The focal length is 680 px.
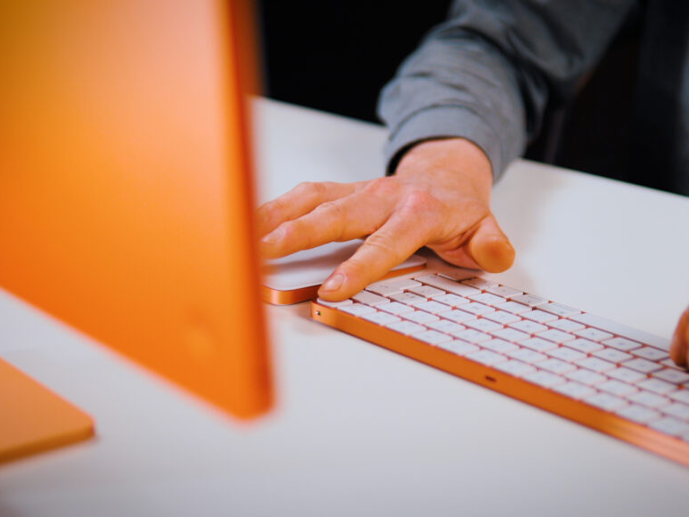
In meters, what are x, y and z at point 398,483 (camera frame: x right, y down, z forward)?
(0.03, 0.10, 0.31)

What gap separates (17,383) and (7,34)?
0.22m

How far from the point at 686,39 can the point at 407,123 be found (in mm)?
558

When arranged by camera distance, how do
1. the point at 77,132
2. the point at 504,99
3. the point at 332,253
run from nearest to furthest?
the point at 77,132
the point at 332,253
the point at 504,99

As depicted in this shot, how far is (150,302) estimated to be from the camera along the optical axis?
217 millimetres

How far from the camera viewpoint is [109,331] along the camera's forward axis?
0.78 ft

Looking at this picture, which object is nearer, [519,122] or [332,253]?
[332,253]

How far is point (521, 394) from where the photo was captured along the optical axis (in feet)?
1.25

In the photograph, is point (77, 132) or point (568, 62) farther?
point (568, 62)

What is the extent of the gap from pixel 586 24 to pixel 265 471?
93 centimetres

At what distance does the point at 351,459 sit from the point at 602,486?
119 mm

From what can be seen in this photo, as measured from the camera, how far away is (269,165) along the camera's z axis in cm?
79

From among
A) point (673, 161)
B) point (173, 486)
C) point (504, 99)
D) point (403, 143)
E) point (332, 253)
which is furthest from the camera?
point (673, 161)

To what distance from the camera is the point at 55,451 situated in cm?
34

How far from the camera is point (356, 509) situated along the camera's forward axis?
0.30 m

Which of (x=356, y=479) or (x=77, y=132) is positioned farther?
(x=356, y=479)

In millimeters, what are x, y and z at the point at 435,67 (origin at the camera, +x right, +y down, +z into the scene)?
(123, -256, 916)

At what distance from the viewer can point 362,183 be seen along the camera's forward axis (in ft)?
2.07

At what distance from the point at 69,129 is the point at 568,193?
643 millimetres

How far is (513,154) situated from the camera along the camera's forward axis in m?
0.87

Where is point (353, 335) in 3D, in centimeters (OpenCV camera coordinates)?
(1, 5, 46)

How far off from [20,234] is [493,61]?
2.70 ft

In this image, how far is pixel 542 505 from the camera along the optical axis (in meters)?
0.30
